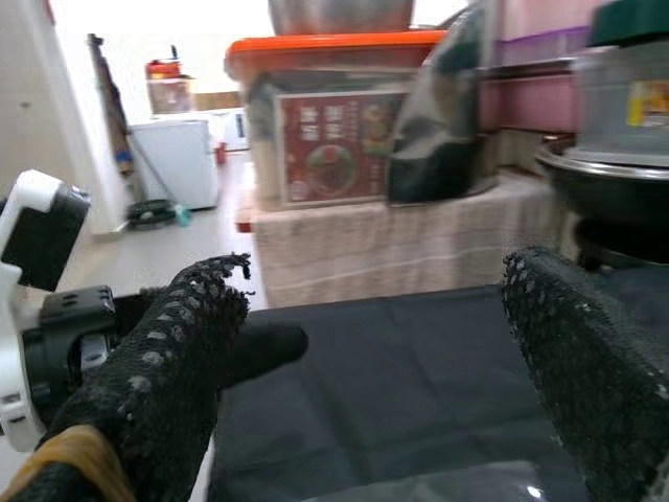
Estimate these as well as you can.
Tell me which of the spot at pixel x=410, y=380 and the spot at pixel x=223, y=476 sits nearer to the lens.
The spot at pixel x=223, y=476
Tell me which of the spot at pixel x=561, y=363 and the spot at pixel x=468, y=448 sits nearer to the lens.
The spot at pixel x=561, y=363
Tell me which of the spot at pixel x=408, y=254 and the spot at pixel x=408, y=440 sits nearer to the lens.
The spot at pixel x=408, y=440
Work out how far the spot at pixel x=487, y=188 is from the camera's viewpoint. Use centimetres. Round it.
73 cm
Measure the straight-line distance from the spot at pixel x=408, y=254 to the spot at pixel x=410, y=380. Use centimetres. Round it.
41 cm
